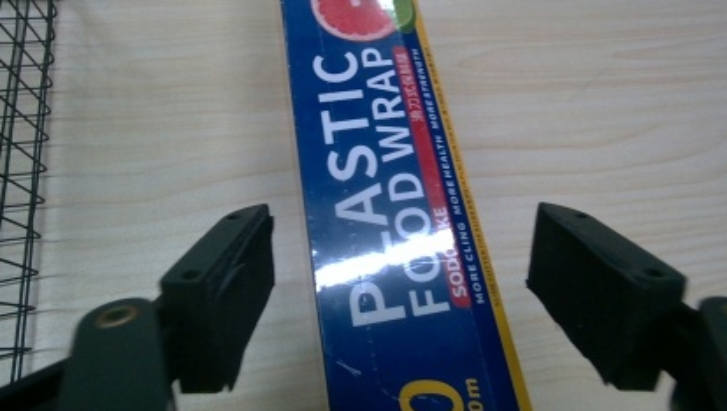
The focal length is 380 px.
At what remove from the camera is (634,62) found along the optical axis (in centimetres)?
22.4

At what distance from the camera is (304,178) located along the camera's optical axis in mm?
108

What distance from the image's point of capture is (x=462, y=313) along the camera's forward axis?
9.7 centimetres

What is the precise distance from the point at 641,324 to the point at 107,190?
0.567 ft

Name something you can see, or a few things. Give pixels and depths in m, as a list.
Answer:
- plastic wrap box (397, 213): 0.106 m

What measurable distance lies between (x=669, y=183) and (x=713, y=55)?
11.1 centimetres

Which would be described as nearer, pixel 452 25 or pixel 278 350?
pixel 278 350

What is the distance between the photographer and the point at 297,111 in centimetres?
11.6

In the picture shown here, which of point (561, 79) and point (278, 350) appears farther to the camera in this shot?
point (561, 79)

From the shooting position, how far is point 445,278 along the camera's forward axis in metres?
0.10

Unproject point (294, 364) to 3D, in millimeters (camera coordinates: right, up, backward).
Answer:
(-25, -58, -138)

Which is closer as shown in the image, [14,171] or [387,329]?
[387,329]

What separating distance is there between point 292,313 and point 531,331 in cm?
9.7

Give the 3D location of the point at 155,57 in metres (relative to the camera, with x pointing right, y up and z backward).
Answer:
(-0.096, 0.068, -0.173)

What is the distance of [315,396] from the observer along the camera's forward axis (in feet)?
0.44

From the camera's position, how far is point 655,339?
6.6 centimetres

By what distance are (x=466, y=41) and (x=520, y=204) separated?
0.10 meters

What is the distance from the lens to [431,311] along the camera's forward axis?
97mm
